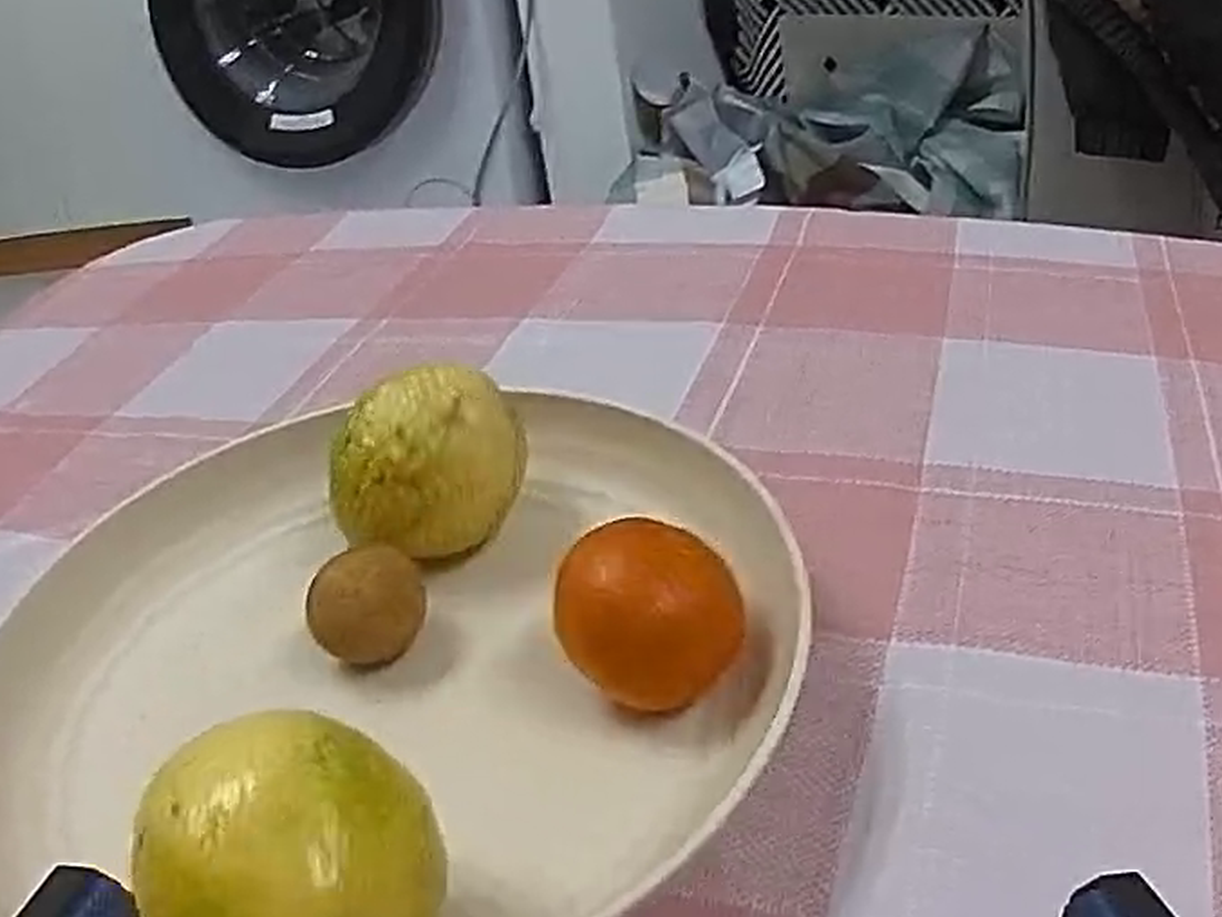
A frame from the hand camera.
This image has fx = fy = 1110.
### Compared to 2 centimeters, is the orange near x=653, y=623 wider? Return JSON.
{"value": true}

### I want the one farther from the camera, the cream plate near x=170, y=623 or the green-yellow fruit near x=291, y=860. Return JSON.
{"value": "cream plate"}

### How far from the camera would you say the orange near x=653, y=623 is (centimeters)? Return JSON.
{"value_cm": 22.6}

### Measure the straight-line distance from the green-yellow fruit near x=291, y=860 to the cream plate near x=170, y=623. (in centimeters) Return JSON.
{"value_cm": 14.5}

